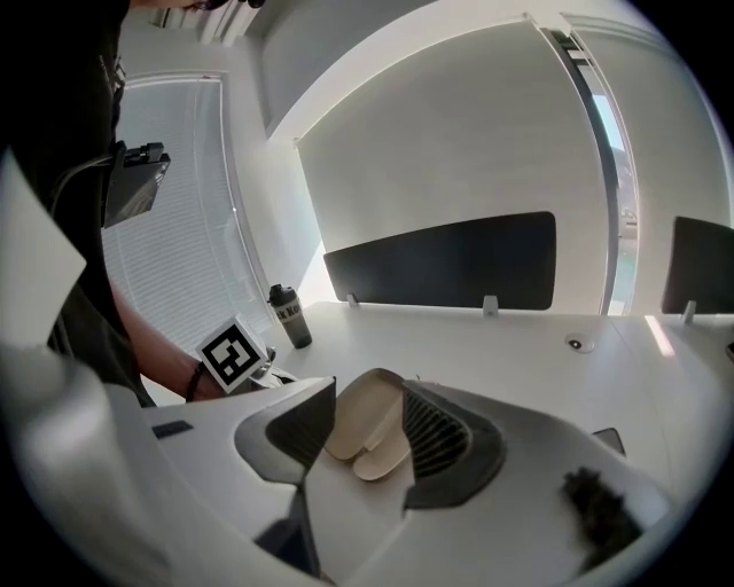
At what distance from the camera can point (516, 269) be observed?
33.9 cm

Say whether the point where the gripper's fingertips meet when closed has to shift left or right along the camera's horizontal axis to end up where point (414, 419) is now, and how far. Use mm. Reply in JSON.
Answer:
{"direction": "right", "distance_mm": 31}

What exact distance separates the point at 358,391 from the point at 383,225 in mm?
624

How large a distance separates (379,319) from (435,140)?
2.125ft

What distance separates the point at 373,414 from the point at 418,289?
1.252 ft

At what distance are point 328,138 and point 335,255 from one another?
59.3 cm

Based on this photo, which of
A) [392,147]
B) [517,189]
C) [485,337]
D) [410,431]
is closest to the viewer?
[410,431]

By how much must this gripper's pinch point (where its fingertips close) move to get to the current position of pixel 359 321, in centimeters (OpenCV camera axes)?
(-2.9, 4.7, 49.0)

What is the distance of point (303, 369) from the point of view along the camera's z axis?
0.41m

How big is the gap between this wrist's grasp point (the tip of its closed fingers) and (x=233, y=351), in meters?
0.15

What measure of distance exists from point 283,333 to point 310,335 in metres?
0.21

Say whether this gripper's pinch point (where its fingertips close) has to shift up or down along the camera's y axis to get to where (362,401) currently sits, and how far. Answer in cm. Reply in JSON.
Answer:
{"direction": "down", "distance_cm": 13.2}

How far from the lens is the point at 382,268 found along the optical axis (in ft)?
1.90

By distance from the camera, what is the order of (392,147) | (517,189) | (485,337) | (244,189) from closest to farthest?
(485,337), (517,189), (392,147), (244,189)

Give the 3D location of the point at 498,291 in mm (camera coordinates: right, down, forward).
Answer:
(331, -3, 386)

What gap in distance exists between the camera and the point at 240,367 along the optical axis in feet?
0.51

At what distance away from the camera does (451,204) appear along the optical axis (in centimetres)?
52.1

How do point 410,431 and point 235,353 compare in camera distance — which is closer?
point 410,431

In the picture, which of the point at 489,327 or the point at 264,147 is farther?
the point at 264,147

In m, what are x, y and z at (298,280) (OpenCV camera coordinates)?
(-0.392, -0.070, 0.915)

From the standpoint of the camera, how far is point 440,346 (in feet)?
1.22

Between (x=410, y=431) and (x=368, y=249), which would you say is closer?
(x=410, y=431)

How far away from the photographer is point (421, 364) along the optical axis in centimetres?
33.9

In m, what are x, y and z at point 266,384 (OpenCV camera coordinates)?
(-0.126, 0.112, 0.179)

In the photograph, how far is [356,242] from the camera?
31.83 inches

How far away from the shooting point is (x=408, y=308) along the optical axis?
23.04 inches

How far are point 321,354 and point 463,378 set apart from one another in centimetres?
36.0
